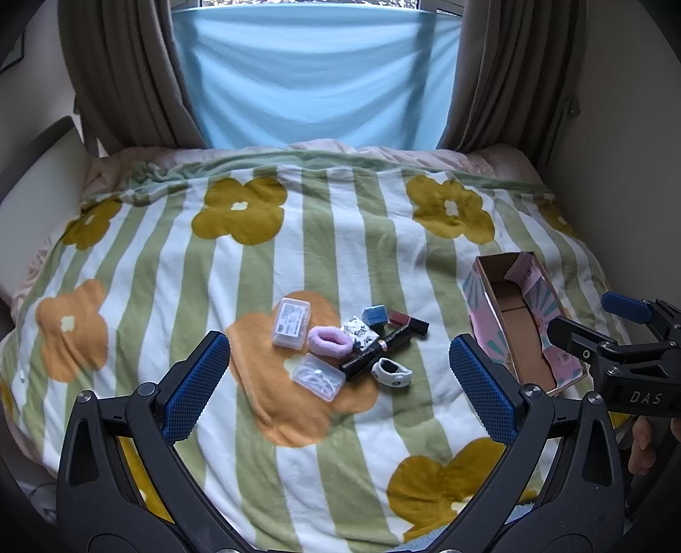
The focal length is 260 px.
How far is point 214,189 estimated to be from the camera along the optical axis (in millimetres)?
672

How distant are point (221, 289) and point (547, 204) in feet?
3.484

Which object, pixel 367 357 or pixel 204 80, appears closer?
pixel 367 357

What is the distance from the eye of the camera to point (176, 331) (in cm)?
41.8

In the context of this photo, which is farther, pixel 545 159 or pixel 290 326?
pixel 545 159

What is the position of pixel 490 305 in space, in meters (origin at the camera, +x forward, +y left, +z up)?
(0.433, -0.285, -0.079)

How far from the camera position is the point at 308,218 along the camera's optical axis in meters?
0.601

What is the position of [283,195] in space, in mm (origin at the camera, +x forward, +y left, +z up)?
(658, 146, 180)

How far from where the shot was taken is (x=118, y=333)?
392 millimetres

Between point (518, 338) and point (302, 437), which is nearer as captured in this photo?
point (302, 437)

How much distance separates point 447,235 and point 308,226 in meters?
0.330

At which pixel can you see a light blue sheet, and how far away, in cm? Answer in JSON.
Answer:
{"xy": [315, 81], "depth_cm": 77.0}

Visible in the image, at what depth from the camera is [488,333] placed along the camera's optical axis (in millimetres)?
431

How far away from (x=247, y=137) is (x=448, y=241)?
2.657 feet

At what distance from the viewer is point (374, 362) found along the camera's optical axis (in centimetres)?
41.9

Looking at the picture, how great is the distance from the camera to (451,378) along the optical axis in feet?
1.351

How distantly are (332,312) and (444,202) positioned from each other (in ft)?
1.433

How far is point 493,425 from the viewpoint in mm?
65
